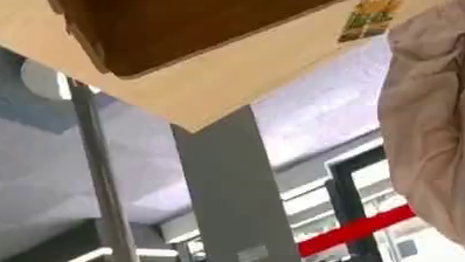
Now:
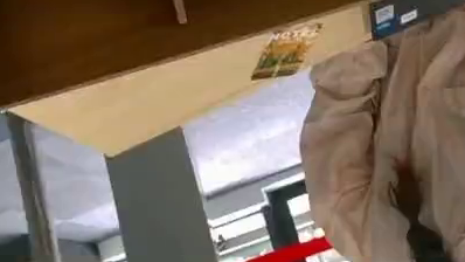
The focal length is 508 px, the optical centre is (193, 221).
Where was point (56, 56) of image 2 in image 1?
[187, 20]
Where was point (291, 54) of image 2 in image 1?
[381, 12]
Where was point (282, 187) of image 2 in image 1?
[344, 160]
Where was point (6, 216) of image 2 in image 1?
[75, 202]
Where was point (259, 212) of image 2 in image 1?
[322, 187]
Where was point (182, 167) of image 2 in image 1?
[252, 142]
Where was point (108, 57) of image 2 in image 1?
[240, 17]
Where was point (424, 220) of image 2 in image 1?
out of view
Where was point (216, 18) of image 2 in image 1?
out of view
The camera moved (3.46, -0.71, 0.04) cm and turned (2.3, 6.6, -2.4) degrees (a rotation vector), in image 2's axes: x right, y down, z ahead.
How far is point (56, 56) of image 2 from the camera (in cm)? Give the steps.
Match in image 1: (187, 20)
Lens distortion: small
Without the rotation = (187, 20) rotated by (-2.3, -6.6, 2.4) degrees = (137, 41)
Parallax in x = 137 − 56 = 81 px
Pixels from centre = 137 − 193 = -56 px
Depth = (focal length × move right − pixels from centre × move ahead) ÷ parallax = (508 × 3.46 − (-56) × 0.04) ÷ 81 = (1757.68 − (-2.24)) ÷ 81 = 1759.92 ÷ 81 = 21.7 cm
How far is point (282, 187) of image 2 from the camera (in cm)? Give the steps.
Match in image 1: (344, 160)
Lens distortion: small
Without the rotation = (344, 160) rotated by (-2.3, -6.6, 2.4) degrees = (284, 187)
Parallax in x = 284 − 282 = 2 px, too small to triangulate
Estimated depth ≈ 371.8 cm
